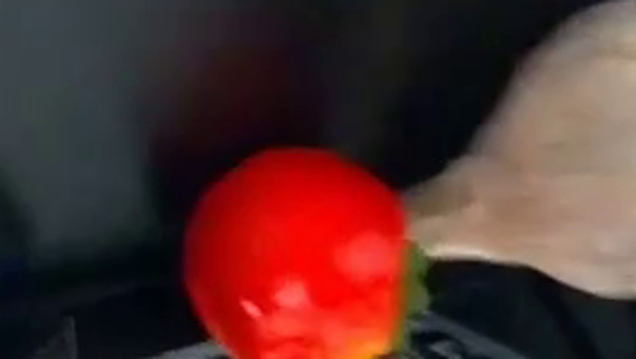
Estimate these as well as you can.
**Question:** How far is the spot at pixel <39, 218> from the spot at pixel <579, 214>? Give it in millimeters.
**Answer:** 78 mm

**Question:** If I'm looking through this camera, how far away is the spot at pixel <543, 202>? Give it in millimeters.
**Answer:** 112 mm

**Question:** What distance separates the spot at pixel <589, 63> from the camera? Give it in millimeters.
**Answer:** 106 mm

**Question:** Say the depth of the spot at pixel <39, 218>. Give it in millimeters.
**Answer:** 114 mm

